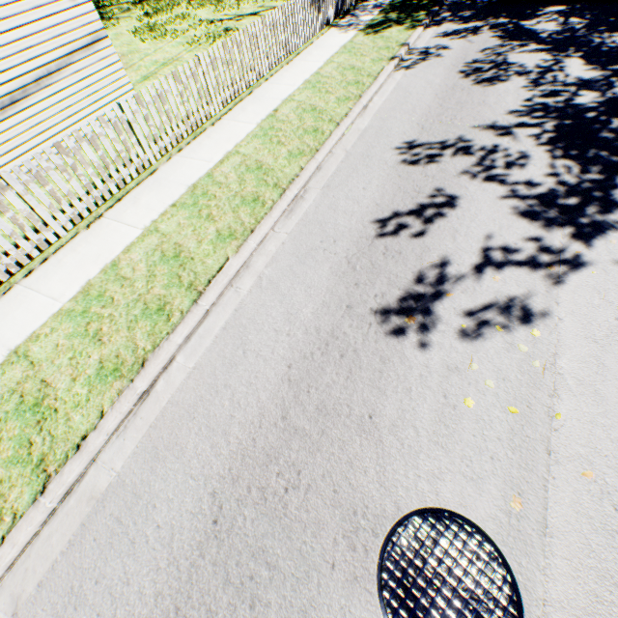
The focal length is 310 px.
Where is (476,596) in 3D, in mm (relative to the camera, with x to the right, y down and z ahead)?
(1384, 2373, 2553)

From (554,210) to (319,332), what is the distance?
440 centimetres

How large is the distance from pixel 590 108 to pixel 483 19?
688cm

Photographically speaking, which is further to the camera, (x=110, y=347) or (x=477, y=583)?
(x=110, y=347)

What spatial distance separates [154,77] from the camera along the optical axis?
10328 millimetres

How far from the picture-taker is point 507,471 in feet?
9.95

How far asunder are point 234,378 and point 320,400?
1.12 meters

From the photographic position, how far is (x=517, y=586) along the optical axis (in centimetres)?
256

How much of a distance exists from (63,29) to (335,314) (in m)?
9.29

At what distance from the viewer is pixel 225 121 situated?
7777mm

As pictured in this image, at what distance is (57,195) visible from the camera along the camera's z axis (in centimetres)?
546

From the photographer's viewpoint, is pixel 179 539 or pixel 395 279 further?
pixel 395 279

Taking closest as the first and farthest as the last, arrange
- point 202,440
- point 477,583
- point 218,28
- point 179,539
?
1. point 477,583
2. point 179,539
3. point 202,440
4. point 218,28

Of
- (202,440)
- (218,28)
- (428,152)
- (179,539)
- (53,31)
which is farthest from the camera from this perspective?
(218,28)

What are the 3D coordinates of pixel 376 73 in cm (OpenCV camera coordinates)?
(187, -654, 859)

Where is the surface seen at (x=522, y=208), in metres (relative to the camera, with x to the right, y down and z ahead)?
(3.56, -1.68, 5.14)

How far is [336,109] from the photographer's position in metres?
7.57

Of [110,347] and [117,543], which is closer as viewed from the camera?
[117,543]

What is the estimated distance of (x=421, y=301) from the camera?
14.0 ft

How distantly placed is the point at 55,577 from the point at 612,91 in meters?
12.7

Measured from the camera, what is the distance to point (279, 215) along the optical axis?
5570 mm

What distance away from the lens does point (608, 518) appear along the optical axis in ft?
9.06

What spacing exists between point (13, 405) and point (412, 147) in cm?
791
